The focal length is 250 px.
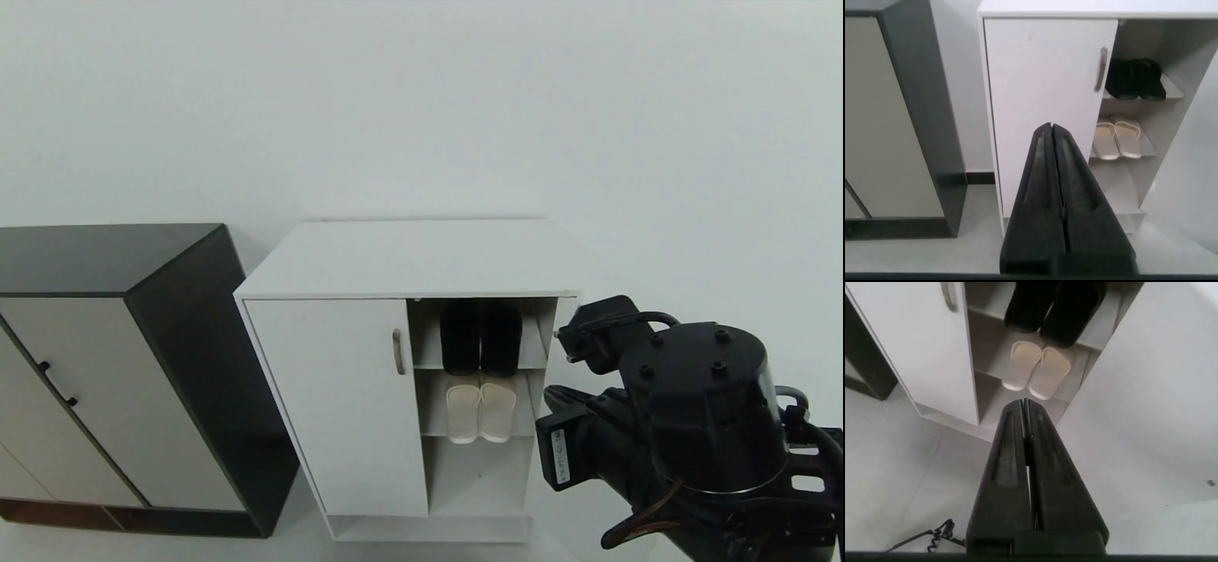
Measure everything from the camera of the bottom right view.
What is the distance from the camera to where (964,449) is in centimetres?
100.8

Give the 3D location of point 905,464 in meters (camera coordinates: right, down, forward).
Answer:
(-0.507, 0.170, 0.969)

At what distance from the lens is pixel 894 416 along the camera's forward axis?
103.4 cm

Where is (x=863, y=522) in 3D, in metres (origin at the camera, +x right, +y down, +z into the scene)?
(-0.632, 0.377, 0.888)

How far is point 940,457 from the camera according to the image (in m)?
0.991

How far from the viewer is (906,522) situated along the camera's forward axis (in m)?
0.902

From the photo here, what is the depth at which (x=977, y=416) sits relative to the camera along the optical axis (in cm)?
88.3

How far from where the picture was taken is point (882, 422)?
101.9 cm

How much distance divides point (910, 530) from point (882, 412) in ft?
1.665

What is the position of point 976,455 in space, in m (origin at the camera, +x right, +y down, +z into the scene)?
(-0.222, 0.135, 1.004)

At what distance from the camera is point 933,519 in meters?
0.913

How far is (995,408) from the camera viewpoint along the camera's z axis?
3.125 ft

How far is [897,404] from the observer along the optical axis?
41.43 inches
